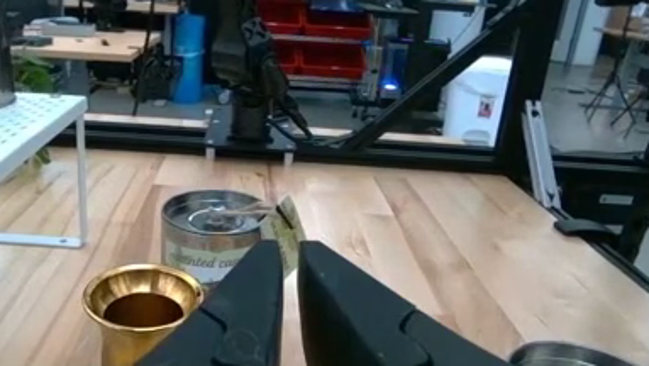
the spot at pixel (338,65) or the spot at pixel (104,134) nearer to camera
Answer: the spot at pixel (104,134)
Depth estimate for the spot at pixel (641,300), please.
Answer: 1.7 feet
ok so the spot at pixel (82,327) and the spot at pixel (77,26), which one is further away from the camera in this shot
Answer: the spot at pixel (77,26)
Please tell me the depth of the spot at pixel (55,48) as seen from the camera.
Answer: 6.2 feet
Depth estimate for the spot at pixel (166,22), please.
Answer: 14.2 feet
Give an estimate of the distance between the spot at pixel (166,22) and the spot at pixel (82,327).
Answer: 14.3 feet
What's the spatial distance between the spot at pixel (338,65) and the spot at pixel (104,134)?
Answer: 13.1 feet
